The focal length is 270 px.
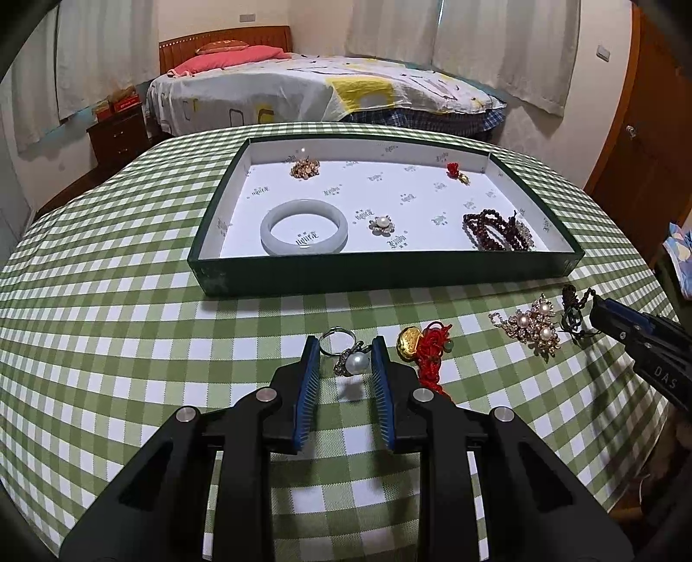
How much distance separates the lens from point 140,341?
136mm

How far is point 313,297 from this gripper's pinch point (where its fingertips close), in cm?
5.3

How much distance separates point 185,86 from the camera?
0.886 metres

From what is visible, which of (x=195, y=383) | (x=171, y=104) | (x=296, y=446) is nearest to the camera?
(x=296, y=446)

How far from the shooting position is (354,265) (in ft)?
0.516

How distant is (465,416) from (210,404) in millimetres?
124

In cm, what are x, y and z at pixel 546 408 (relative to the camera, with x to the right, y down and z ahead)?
(13.2, 8.6, 12.5)

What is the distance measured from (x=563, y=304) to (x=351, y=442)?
21.6cm

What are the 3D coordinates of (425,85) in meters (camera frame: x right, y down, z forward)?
(0.313, -0.766, 0.820)

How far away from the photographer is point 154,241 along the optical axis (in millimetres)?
198

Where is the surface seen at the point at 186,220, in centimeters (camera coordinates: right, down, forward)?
(-15.5, -5.7, 22.0)

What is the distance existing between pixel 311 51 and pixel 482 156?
2621 millimetres

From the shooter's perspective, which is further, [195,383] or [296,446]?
[195,383]

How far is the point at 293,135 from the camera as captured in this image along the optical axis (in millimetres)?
281

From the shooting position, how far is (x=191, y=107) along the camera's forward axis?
889 millimetres

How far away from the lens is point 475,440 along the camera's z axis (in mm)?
62

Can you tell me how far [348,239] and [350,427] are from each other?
14.1 cm

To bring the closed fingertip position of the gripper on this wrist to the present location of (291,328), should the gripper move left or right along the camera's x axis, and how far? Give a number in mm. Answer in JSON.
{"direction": "left", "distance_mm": 33}

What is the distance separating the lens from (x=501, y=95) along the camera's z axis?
1161 mm

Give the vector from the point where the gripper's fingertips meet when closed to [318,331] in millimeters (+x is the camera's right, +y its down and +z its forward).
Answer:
(-16, -3, 27)

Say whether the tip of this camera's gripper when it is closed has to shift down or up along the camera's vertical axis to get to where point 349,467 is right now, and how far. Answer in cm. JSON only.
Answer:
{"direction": "down", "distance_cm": 5.7}

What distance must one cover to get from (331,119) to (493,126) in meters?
1.207

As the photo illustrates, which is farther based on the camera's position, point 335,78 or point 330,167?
point 335,78

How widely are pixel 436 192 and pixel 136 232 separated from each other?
0.326 meters

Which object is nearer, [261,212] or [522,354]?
[522,354]

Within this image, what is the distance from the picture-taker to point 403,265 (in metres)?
0.162

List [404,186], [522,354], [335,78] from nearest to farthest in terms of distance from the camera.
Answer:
1. [522,354]
2. [404,186]
3. [335,78]
